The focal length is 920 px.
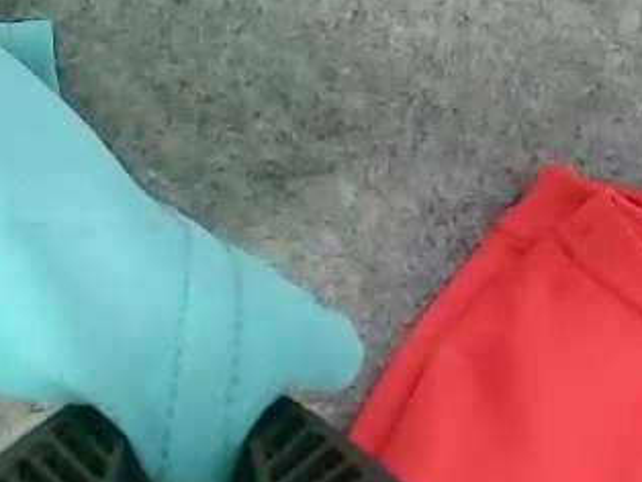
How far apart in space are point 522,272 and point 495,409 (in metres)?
0.042

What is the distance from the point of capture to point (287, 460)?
0.385 feet

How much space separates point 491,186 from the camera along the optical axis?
30.0cm

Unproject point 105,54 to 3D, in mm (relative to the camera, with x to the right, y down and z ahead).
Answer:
(-63, -55, 267)

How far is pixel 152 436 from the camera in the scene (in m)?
0.125

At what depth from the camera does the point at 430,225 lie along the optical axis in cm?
29.5

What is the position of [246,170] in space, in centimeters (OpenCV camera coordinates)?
(-2.3, -2.2, 28.0)

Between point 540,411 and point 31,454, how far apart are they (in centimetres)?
20.2

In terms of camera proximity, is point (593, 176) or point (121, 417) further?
point (593, 176)

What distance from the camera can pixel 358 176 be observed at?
28.8 centimetres

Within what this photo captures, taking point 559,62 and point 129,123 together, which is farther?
point 559,62

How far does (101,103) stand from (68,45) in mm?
19

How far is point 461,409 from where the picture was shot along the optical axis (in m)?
0.277

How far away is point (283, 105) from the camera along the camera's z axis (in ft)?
0.921

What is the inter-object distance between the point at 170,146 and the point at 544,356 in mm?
127

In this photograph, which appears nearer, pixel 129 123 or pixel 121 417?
pixel 121 417

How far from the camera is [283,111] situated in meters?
0.281

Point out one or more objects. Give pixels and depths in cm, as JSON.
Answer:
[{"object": "folded red shirt", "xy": [630, 401], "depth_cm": 28.9}]
